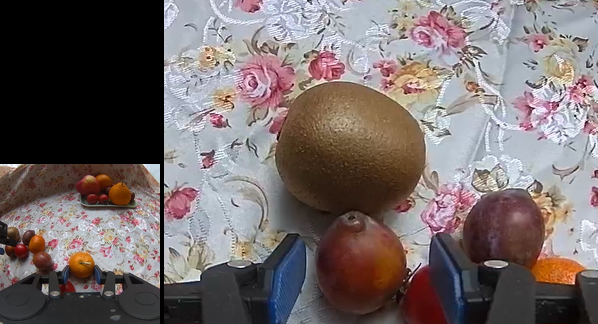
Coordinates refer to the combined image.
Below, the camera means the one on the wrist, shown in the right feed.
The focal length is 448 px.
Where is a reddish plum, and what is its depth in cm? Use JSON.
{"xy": [361, 263], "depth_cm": 14.9}
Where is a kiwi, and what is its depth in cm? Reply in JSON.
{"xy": [350, 146], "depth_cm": 15.1}
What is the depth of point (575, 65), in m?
0.223
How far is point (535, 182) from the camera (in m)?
0.198
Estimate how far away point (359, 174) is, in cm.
15.3
